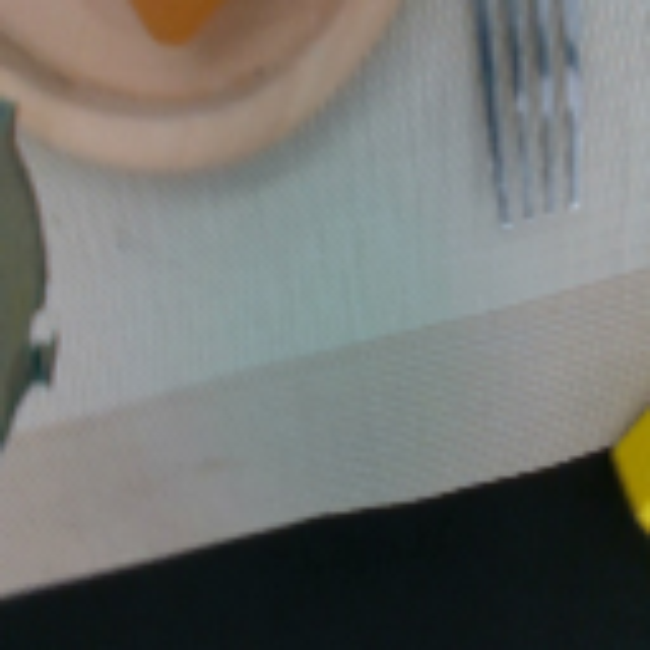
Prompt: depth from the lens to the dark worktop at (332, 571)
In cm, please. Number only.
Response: 19.1

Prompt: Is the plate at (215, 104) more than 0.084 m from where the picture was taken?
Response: Yes

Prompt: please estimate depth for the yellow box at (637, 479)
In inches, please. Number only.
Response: 6.7

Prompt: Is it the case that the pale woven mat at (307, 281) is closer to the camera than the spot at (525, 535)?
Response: Yes

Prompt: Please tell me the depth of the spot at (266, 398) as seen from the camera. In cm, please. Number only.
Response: 16.8

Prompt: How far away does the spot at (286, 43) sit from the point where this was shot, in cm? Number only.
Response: 12.6

